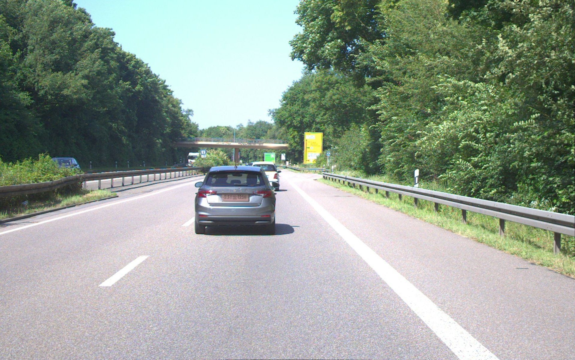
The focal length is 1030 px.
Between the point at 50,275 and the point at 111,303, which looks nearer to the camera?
the point at 111,303

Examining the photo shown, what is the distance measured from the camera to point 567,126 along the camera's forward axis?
841 inches

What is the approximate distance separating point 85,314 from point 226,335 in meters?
1.90

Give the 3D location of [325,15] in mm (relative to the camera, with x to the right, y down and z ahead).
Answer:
(2133, -8632, 55514)

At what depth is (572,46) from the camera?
19.1 m

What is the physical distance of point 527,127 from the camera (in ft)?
80.4

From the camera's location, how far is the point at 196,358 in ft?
26.5

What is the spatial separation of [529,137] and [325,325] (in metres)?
15.3

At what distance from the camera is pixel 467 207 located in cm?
2770

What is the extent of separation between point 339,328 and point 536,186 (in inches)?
592

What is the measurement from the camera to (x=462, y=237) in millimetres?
20392

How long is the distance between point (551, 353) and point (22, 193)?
22.5m

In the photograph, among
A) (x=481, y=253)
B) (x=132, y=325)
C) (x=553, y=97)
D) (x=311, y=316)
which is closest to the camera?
(x=132, y=325)

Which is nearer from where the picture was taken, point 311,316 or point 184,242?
point 311,316

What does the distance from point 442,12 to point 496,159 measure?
31.1ft

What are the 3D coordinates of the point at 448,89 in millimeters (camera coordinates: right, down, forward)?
(5168, -2738, 32558)

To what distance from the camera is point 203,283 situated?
12958 millimetres

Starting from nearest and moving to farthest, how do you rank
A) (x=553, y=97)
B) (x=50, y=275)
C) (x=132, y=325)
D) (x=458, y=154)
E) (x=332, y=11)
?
(x=132, y=325)
(x=50, y=275)
(x=553, y=97)
(x=458, y=154)
(x=332, y=11)

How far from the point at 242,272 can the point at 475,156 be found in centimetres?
1535

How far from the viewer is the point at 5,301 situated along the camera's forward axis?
11222mm

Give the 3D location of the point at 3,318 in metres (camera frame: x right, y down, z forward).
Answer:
(-2.76, 1.37, 10.02)

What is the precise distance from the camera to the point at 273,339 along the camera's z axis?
882 cm
